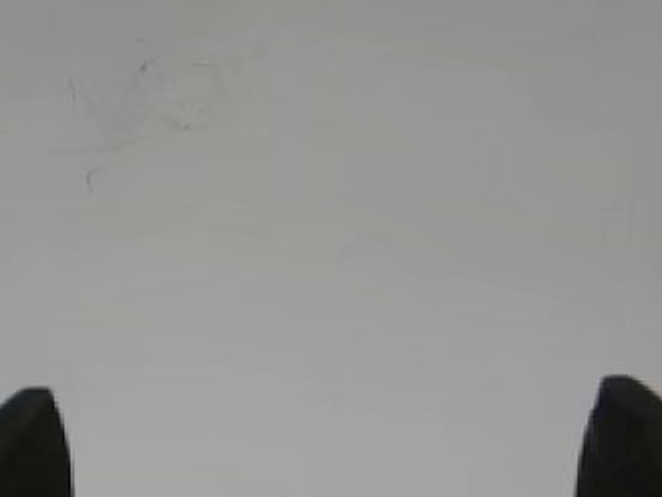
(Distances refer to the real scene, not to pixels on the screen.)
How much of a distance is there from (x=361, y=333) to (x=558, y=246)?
0.310 ft

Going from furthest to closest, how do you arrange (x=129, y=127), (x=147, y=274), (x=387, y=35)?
(x=387, y=35) → (x=129, y=127) → (x=147, y=274)

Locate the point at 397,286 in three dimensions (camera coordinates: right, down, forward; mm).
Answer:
(27, 15, 394)

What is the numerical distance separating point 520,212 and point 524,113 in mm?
60

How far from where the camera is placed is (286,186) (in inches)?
16.72

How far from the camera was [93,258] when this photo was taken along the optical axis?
398 mm

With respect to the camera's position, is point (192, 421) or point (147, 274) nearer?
point (192, 421)

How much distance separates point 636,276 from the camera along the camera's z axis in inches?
15.84

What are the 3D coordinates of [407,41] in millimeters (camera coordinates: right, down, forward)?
(38, -102, 486)

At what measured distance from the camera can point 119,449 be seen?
0.347 m

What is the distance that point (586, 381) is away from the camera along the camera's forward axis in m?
0.371

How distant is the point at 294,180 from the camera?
42.7cm

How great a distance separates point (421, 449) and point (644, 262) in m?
0.130

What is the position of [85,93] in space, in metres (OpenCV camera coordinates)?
(-0.112, -0.071, 0.454)

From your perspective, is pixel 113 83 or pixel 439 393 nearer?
pixel 439 393

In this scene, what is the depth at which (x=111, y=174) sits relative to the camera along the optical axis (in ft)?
1.396

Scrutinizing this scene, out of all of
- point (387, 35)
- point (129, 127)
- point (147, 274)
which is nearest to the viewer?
point (147, 274)

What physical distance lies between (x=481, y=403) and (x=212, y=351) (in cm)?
10.3

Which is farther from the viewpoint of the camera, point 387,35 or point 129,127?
point 387,35

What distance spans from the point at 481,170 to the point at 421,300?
3.03 inches

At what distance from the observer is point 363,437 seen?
354 millimetres

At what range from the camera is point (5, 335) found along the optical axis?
37.4 cm

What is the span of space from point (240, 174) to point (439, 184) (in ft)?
0.284
